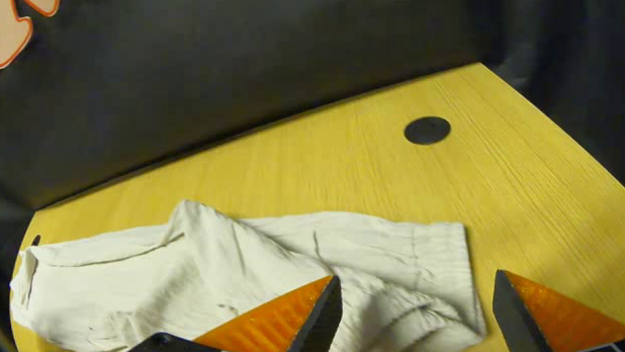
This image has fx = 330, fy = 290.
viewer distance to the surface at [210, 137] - 48.4 centimetres.
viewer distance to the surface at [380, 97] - 44.5 centimetres.
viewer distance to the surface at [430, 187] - 28.7 centimetres.
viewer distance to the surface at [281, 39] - 36.3 centimetres.
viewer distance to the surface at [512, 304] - 10.1 centimetres.
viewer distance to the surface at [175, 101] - 41.2 centimetres.
